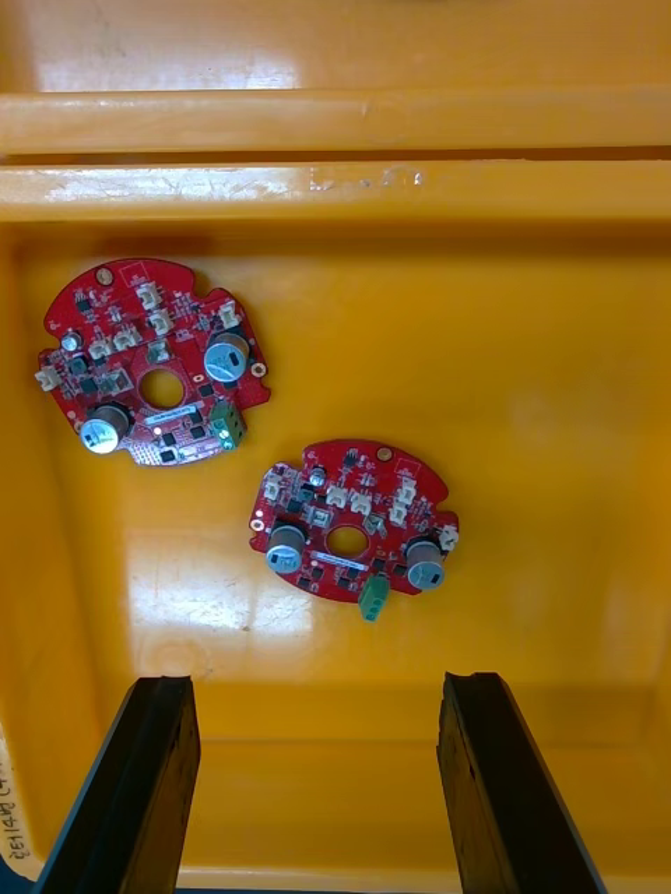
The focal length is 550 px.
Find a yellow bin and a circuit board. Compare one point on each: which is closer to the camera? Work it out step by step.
Yellow bin: at (343, 172), depth ~ 15.3 cm
Circuit board: at (108, 330), depth ~ 22.0 cm
Comparison: 15.3 < 22.0
Closer: yellow bin
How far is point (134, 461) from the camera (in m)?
0.25
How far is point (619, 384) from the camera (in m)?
0.23
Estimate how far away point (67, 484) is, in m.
0.26
